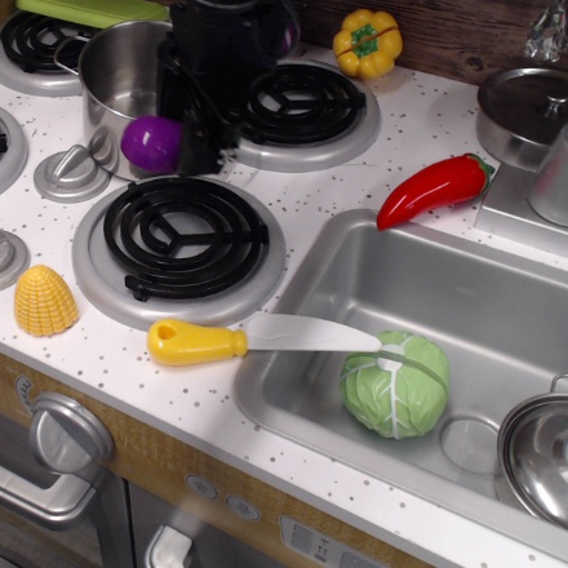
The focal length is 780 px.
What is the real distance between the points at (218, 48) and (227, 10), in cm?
2.6
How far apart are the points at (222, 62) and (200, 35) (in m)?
0.02
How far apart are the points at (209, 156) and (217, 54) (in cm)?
6.3
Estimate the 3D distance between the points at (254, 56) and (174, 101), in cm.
7.1
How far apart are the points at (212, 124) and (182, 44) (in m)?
0.05
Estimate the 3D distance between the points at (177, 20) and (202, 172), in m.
0.09
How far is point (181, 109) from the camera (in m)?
0.47
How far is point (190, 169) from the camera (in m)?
0.43
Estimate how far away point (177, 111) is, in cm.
47.0
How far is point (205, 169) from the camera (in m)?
0.45
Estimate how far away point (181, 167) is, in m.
0.44
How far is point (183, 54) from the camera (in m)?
0.41
